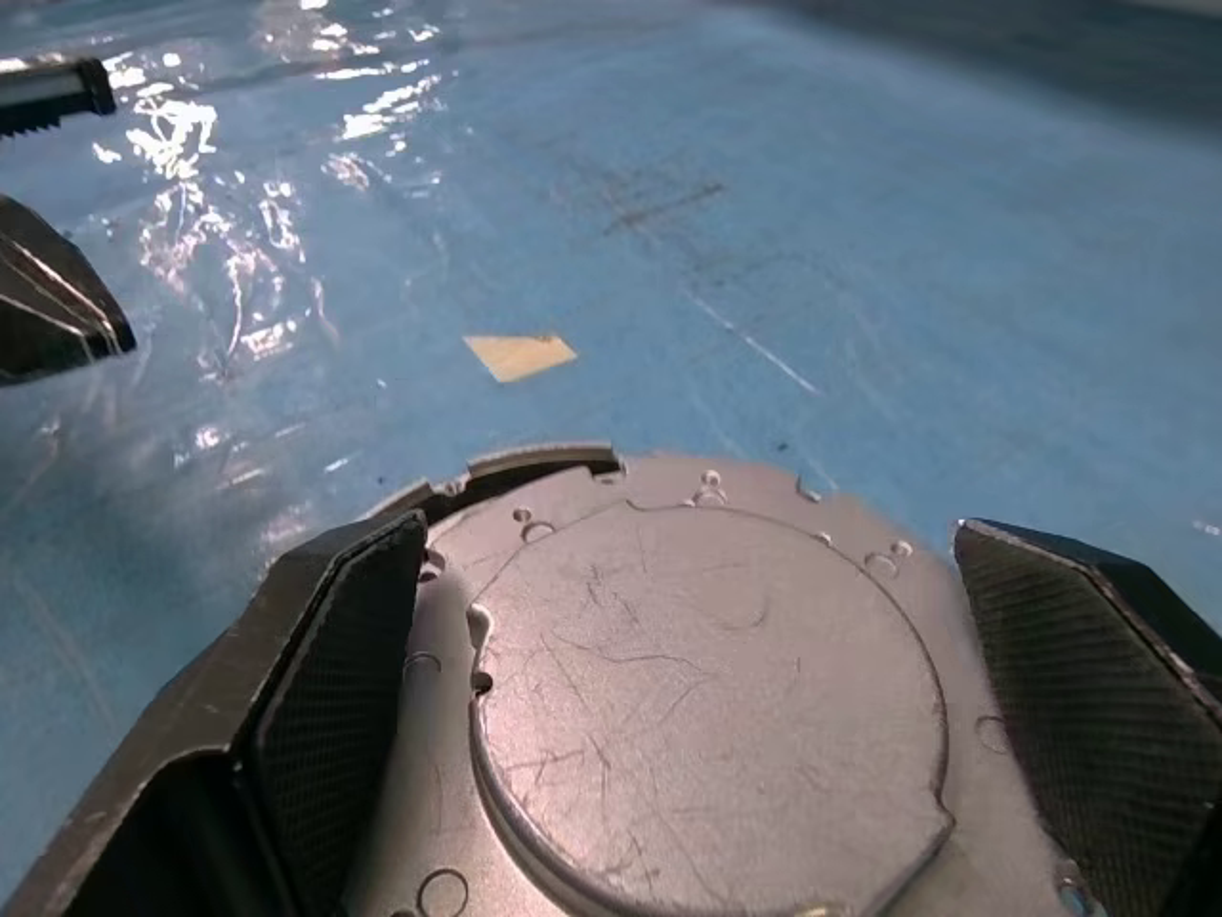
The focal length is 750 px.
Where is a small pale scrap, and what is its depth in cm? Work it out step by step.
Pixel: (510, 358)
Edges: (482, 360), (576, 357)
Size in pixels = √((576 - 482)² + (360 - 357)²) = 94 px
True size ≈ 2.8 cm
Distance from the camera = focal length · true size / size in pixels = 750 · 2.8 / 94 = 22.3 cm
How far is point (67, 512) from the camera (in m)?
0.188
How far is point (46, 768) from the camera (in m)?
0.142
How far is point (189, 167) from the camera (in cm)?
34.0
